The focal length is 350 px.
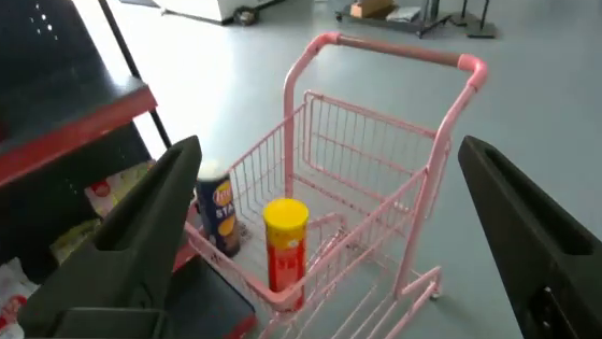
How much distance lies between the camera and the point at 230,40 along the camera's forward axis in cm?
335.3

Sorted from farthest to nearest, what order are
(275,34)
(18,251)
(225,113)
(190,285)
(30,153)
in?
(275,34) → (225,113) → (190,285) → (18,251) → (30,153)

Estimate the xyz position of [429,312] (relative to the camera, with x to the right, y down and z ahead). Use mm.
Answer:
(436, 486, 1235)

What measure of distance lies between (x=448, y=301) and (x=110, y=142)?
119.4 cm

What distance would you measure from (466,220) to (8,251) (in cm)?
152.2

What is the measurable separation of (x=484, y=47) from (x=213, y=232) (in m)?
2.67

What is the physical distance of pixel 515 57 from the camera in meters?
2.50

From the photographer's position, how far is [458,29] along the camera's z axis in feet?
9.74

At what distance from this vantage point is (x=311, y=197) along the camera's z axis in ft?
5.50

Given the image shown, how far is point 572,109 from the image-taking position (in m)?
2.03

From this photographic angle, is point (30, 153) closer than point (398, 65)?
Yes

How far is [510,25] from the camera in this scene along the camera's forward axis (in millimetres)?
2967

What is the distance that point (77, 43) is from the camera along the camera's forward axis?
2.840ft

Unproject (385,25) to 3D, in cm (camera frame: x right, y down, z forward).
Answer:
(76.0, -129.2, 321.1)

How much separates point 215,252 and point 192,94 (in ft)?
7.47

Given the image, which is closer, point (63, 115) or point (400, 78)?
point (63, 115)

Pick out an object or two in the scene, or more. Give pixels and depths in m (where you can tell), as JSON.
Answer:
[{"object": "cart", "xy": [399, 50]}, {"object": "red can", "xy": [284, 252], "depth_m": 0.545}]

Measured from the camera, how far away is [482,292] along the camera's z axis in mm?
1269
